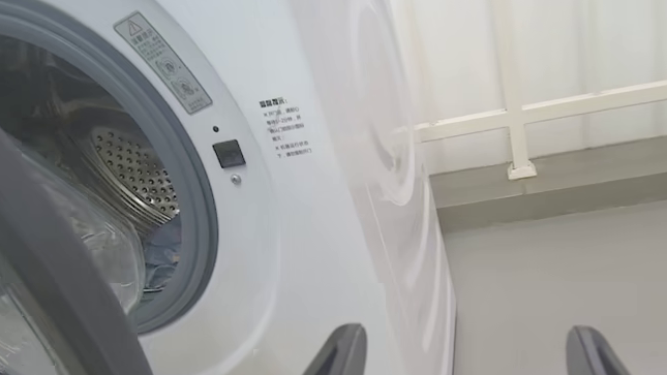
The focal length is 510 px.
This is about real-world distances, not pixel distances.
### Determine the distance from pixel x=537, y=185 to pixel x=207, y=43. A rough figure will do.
1.0 m

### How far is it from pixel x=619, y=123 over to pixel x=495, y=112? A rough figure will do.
0.4 m

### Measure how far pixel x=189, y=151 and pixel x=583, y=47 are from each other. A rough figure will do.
1.1 m

